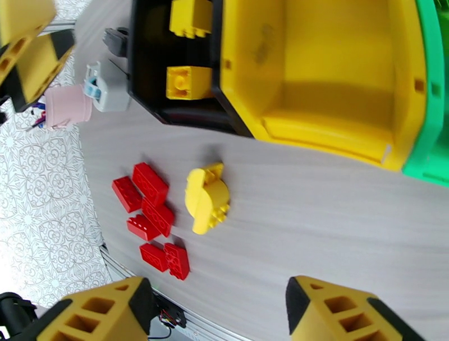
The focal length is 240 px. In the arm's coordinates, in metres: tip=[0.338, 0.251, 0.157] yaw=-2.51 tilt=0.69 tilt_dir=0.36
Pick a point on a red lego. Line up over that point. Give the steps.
Red lego: at (128, 194)
Going straight down, the gripper lands at: (326, 188)
Gap right in the image ≈ -0.299 m
Gap up in the image ≈ -0.072 m
Image right, in the arm's axes = (cos(yaw), sin(yaw)) = (cos(-2.51), sin(-2.51)) = (-0.807, -0.590)
Image up, in the arm's axes = (-sin(yaw), cos(yaw)) = (0.590, -0.807)
Move = gap right * image right + gap up * image up = -0.299 * (-0.807, -0.590) + (-0.072) * (0.590, -0.807) = (0.199, 0.235) m
Goal = tip + move = (0.338, 0.251) + (0.199, 0.235) = (0.537, 0.486) m
Length of the move = sqrt(0.199^2 + 0.235^2) = 0.308 m
Already lined up (within 0.02 m)? 0.308 >= 0.02, so no
